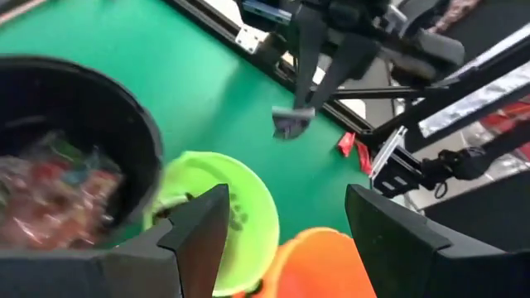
Input: How much does the wrist need to advance for the fingertips to be even with the black bucket near (60, 96)?
Options: 36.7 centimeters | 17.4 centimeters
Output: 17.4 centimeters
Input: Camera view: the black bucket near (60, 96) left or right of the gripper?
Options: left | right
Output: left
Input: The orange bucket near (317, 268): lateral and vertical shift needed to align the TCP?
Options: left: 6.1 centimeters, then up: 23.1 centimeters | right: 6.1 centimeters, then down: 23.1 centimeters | right: 6.1 centimeters, then up: 23.1 centimeters | left: 6.1 centimeters, then down: 23.1 centimeters
Output: right: 6.1 centimeters, then down: 23.1 centimeters
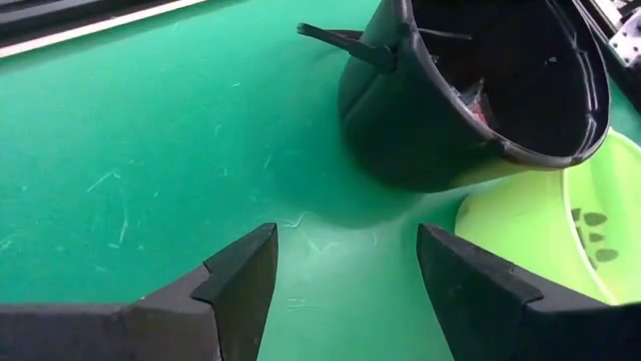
Input: How much does the wrist need to advance for the fingertips to be even with the black bucket near (475, 91)?
Options: 11.6 centimeters | 37.1 centimeters | 20.7 centimeters | 6.5 centimeters
Output: 20.7 centimeters
Input: Camera view: the green bucket near (551, 220) left or right of the gripper?
Options: left | right
Output: right
Input: The black bucket near (475, 91): lateral and vertical shift needed to align the TCP?
Options: right: 12.7 centimeters, then down: 3.4 centimeters | left: 12.7 centimeters, then up: 3.4 centimeters | right: 12.7 centimeters, then up: 3.4 centimeters | left: 12.7 centimeters, then down: 3.4 centimeters
Output: right: 12.7 centimeters, then up: 3.4 centimeters
